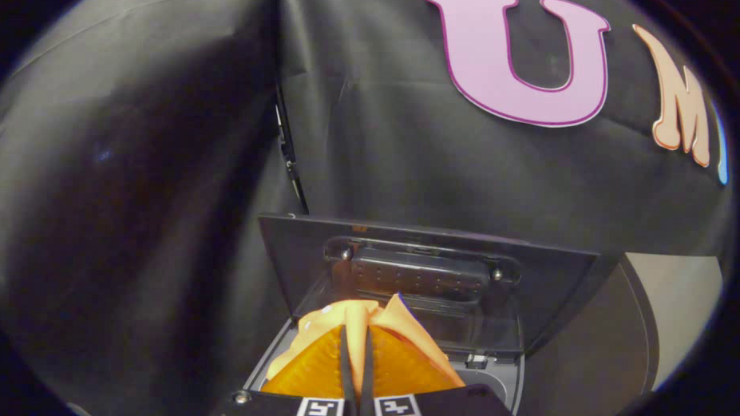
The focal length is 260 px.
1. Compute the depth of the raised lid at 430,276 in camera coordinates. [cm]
22.3 centimeters.
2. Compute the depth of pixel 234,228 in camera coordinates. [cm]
38.6 centimeters.
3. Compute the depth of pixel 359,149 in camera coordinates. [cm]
46.2 centimeters.
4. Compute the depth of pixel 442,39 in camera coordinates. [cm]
31.0 centimeters.
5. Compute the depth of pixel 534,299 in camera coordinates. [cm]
22.5 centimeters.
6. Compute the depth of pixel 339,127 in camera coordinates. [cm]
43.3 centimeters.
